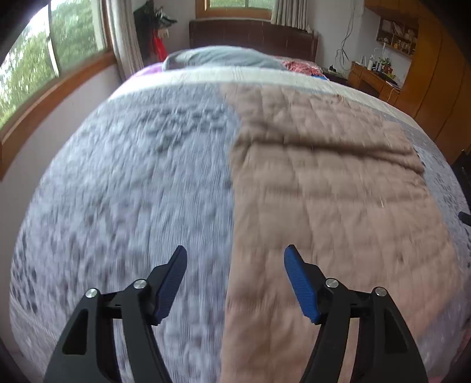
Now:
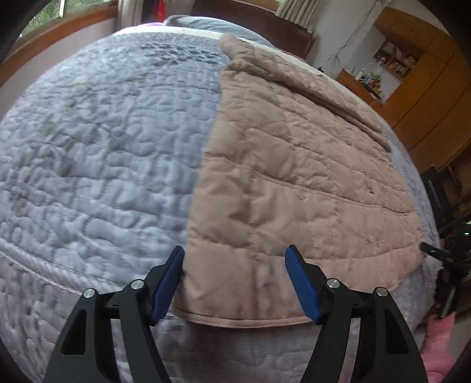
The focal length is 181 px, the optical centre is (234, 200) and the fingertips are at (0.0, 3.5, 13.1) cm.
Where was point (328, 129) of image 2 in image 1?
[357, 196]
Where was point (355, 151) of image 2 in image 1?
[386, 211]
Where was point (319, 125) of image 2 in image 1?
[347, 198]
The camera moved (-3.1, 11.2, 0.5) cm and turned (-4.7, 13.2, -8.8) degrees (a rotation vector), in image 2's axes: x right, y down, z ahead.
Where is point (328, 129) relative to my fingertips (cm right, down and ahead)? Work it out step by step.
In image 1: (357, 196)
Lens distortion: too large to triangulate
Estimated depth: about 23.5 cm
Right of the camera: about 14.3 cm
Down from the camera: about -10.9 cm
Offset = (right, down, depth) - fingertips = (14.3, -10.9, 23.5) - (0.0, 3.5, 13.1) = (14.3, -14.4, 10.4) cm
If I closed now, would that point be between the fingertips? no
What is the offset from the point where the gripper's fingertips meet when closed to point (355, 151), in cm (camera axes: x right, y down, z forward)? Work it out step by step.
In image 1: (386, 211)
Lens distortion: too large to triangulate
Estimated depth: about 23.8 cm
Right of the camera: about 19.5 cm
Down from the camera: about -8.0 cm
Offset = (right, down, depth) - fingertips = (19.5, -8.0, 23.8) - (0.0, 3.5, 13.1) = (19.5, -11.5, 10.7) cm
If I closed now, would that point be between the fingertips? no
